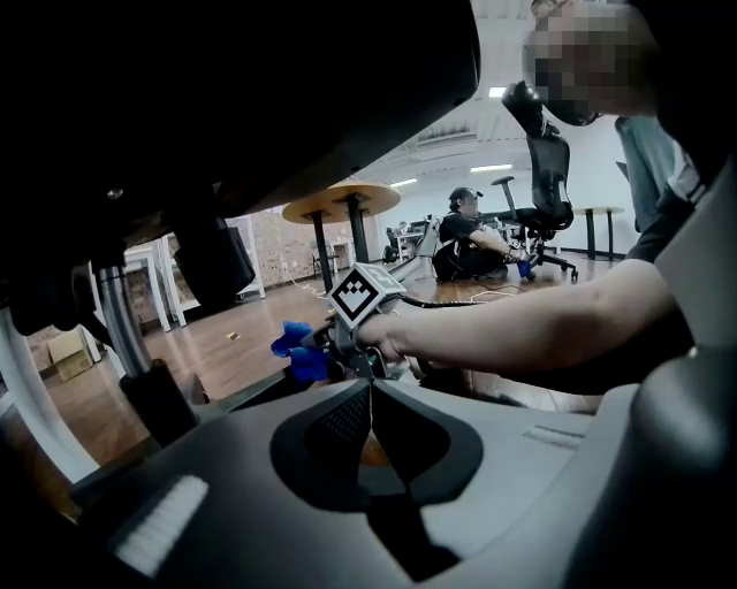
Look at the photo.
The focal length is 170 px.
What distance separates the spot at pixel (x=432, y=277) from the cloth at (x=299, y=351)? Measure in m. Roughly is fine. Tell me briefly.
About 1.5 m, straight-line.
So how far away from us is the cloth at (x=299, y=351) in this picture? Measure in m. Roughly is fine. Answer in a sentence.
The camera is 0.3 m from the cloth at (x=299, y=351).
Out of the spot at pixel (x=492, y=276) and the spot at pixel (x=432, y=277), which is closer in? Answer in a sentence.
The spot at pixel (x=492, y=276) is the nearer one.
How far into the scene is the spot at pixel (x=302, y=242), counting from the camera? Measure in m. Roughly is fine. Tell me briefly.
3.4 m.
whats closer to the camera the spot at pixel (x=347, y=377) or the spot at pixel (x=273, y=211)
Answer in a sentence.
That would be the spot at pixel (x=347, y=377).
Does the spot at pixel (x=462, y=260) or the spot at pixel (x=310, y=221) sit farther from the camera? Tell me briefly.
The spot at pixel (x=310, y=221).
